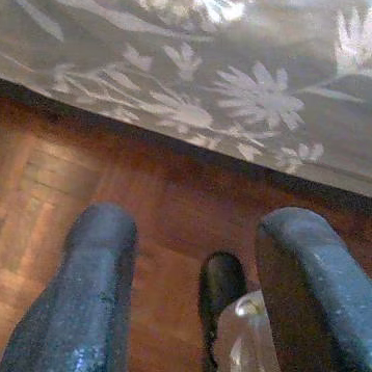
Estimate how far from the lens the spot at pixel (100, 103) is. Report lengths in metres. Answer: 0.470 m.
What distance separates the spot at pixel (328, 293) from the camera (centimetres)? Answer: 6.7 cm.
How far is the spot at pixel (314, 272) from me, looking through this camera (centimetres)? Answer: 7.3 cm.
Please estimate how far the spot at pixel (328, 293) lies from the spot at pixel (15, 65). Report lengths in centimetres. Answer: 44.5 cm.
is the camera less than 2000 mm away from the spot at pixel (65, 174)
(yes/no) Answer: Yes.
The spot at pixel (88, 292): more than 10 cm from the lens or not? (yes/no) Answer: No.
